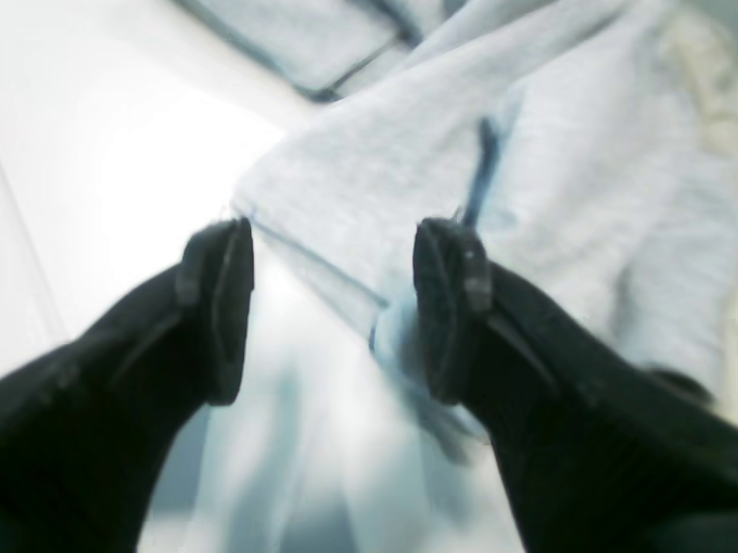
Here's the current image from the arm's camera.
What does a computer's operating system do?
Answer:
It manages the computer's hardware and lets other programs run on it.
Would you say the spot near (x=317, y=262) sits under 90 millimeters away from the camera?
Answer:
no
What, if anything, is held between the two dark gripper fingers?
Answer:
Nothing appears to be held, as the fingers are open with a gap between them.
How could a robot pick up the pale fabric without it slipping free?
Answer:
It should pinch a fold or an edge firmly between its fingertips and lift slowly.
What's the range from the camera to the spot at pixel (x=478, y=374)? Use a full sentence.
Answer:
The distance between the lens and the spot at pixel (x=478, y=374) is 82 millimeters.
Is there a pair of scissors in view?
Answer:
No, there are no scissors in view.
